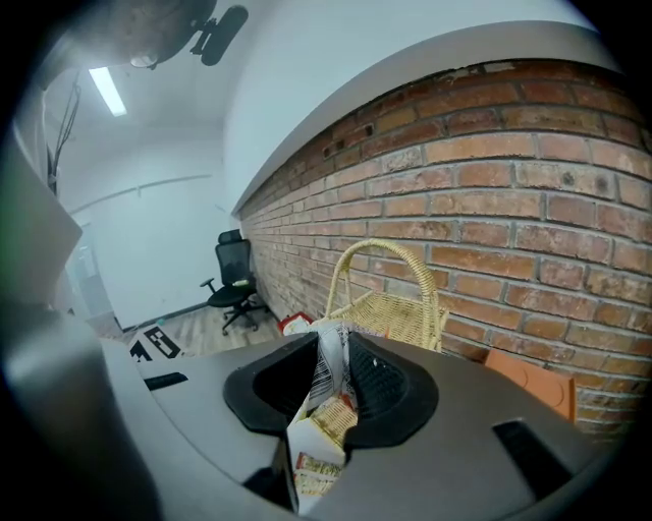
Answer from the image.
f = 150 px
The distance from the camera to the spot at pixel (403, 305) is 26.4 cm.
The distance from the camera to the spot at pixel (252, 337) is 150.3 cm.
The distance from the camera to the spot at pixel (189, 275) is 201.1 cm.
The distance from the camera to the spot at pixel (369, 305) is 29.5 cm.
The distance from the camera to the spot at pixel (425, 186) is 30.3 cm.
